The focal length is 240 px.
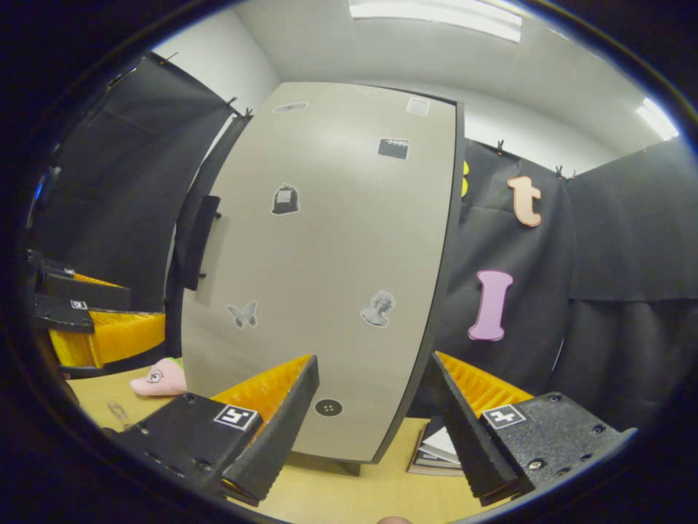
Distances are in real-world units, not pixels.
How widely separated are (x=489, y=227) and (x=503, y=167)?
356 mm

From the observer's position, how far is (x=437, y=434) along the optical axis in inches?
12.30

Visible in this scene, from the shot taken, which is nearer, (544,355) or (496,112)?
(544,355)

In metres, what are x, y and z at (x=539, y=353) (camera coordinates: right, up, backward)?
(0.704, -0.388, -0.596)

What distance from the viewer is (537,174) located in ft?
2.398

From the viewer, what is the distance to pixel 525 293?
0.659m

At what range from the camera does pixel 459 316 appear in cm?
69.1

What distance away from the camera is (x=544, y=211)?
698 mm

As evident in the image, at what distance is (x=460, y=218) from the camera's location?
2.511 ft

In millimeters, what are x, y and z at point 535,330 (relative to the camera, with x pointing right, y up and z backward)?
(676, -281, -621)

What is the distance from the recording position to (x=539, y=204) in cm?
70.8

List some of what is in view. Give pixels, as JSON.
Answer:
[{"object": "upright handle", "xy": [201, 232]}]

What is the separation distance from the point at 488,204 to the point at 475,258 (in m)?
0.262

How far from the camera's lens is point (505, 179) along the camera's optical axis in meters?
0.760

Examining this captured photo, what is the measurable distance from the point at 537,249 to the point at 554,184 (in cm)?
42.0

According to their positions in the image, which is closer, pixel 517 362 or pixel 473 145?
pixel 517 362

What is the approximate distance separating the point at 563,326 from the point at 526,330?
0.685ft
